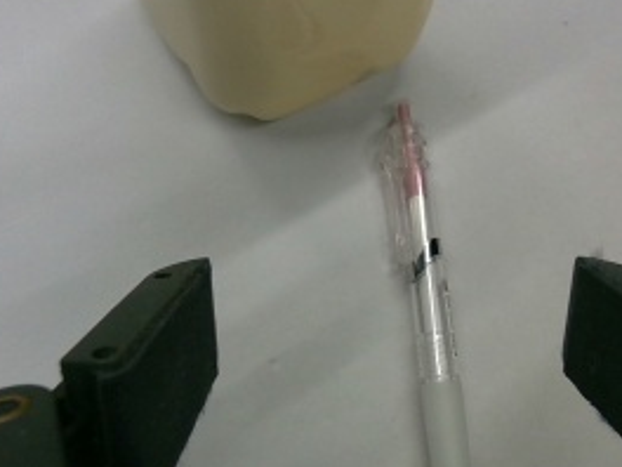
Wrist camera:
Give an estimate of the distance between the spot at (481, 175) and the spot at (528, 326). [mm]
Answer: Approximately 56 mm.
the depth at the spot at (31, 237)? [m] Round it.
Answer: 0.16 m, roughly.
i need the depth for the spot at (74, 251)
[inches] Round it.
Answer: Close to 6 in.
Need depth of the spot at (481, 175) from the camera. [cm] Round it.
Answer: 18 cm.
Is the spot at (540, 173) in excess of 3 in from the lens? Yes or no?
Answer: yes
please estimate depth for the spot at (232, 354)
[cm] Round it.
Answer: Looks like 15 cm.
